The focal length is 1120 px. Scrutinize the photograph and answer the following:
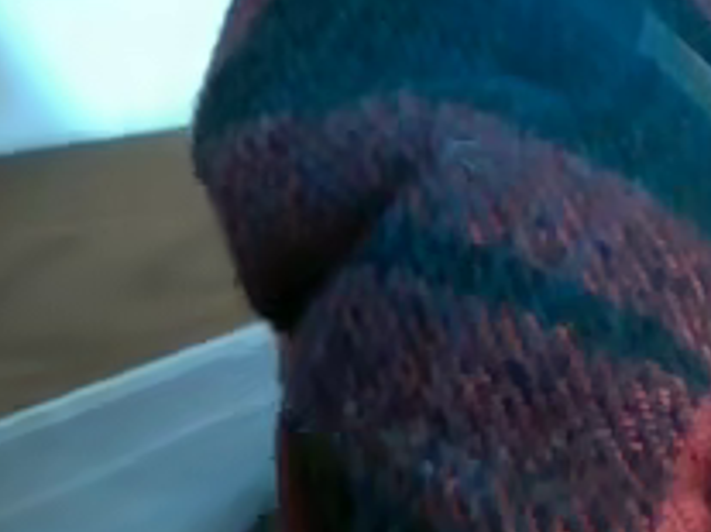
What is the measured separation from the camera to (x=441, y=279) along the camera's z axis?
0.254 feet

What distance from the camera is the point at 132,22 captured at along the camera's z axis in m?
0.622

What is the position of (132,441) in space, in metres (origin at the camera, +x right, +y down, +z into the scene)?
(-0.080, 0.064, 0.441)

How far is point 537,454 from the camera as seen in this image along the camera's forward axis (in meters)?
0.072

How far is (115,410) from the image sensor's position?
1.368 ft

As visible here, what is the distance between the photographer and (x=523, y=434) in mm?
73

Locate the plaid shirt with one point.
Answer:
[565, 269]

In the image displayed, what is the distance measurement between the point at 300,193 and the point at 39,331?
21.06 inches

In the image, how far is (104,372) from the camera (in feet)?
1.953

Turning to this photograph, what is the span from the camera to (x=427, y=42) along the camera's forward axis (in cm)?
9.2

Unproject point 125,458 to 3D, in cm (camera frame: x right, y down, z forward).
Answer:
(-8.3, 7.1, 44.5)

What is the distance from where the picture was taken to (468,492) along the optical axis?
0.071 m
